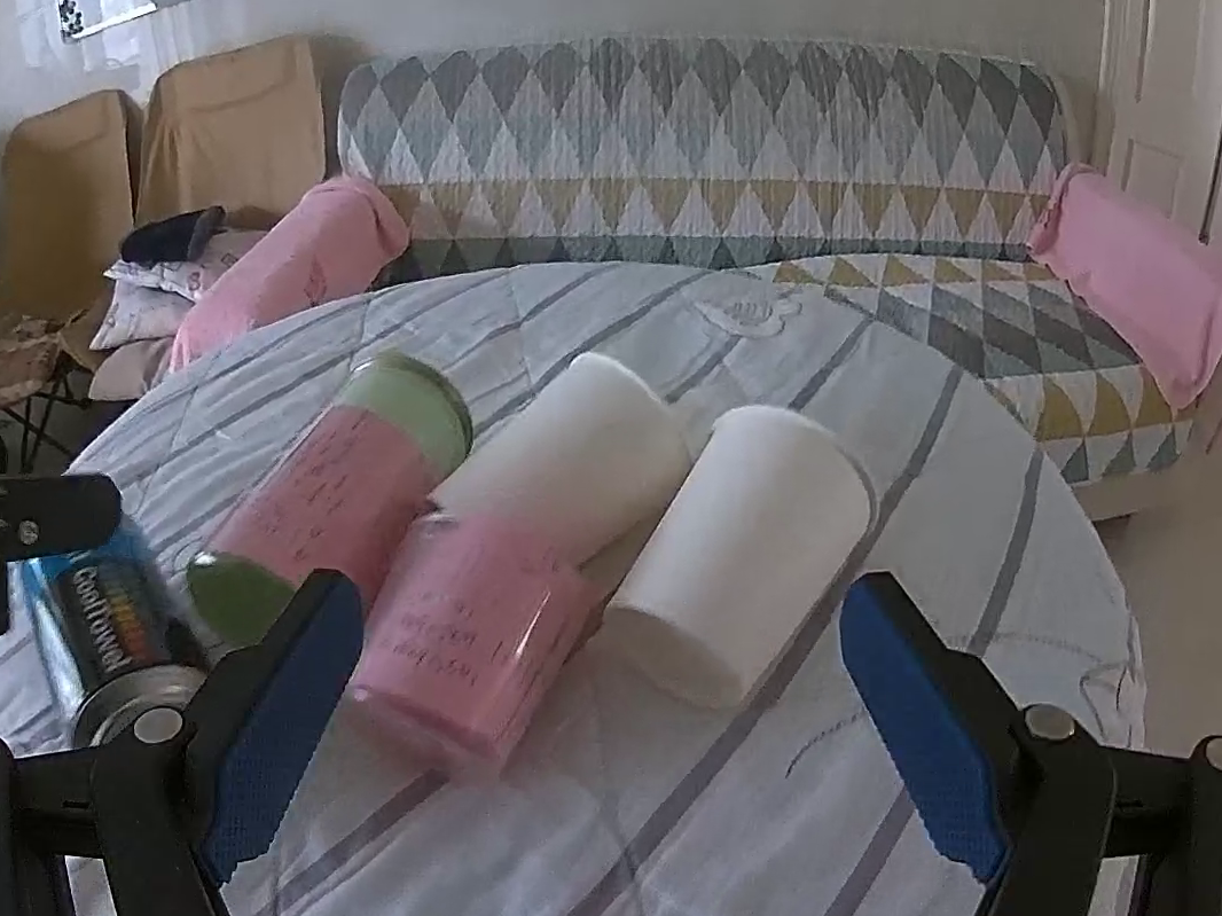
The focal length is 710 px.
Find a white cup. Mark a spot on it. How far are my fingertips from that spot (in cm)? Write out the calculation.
Where the fingertips would meet: pixel (604, 592), depth ≈ 12.9 cm
White cup: pixel (773, 508), depth ≈ 21.8 cm
Ahead = object depth - fingertip depth = 21.8 - 12.9 = 8.9 cm
Right of the fingertips ≈ 5.4 cm
Down from the fingertips ≈ -0.1 cm
Straight-line distance = √(ahead² + right² + down²) = √(8.9² + 5.4² + (-0.1)²) = 10.4 cm
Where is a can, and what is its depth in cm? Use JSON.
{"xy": [117, 648], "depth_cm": 17.2}
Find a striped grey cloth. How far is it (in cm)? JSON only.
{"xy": [683, 901], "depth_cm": 16.1}
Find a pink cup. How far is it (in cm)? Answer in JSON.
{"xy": [480, 616], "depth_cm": 19.7}
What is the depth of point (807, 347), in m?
0.399
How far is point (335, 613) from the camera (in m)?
0.101
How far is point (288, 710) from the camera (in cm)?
8.2
